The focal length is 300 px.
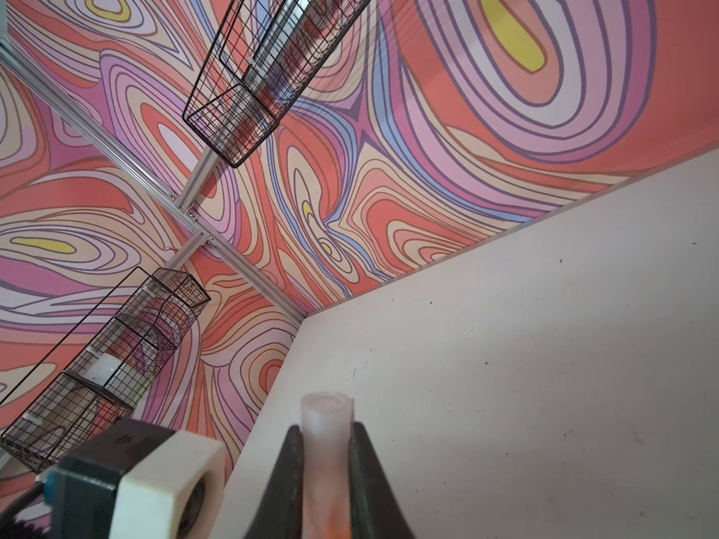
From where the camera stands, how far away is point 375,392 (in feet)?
1.613

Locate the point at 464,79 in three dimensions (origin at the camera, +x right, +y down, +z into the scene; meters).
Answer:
(0.144, -0.249, 0.444)

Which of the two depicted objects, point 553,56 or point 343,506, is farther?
point 553,56

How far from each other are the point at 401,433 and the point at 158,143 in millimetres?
773

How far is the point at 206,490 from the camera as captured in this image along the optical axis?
0.105m

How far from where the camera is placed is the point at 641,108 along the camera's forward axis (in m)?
0.414

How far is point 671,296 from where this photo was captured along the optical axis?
0.319 m

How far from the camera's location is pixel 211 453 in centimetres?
10.5

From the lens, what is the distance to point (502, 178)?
51.4 centimetres

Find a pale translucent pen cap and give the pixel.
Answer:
[325, 434]

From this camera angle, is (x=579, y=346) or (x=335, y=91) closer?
(x=579, y=346)

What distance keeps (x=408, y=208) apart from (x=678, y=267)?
357 millimetres

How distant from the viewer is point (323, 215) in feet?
2.217

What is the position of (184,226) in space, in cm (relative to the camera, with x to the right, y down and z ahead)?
(-48.6, -11.2, 77.7)

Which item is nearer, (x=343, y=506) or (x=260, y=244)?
(x=343, y=506)

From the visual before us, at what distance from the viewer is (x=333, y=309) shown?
31.59 inches

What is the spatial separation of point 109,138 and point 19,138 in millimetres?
168

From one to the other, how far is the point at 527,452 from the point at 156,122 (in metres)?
0.852
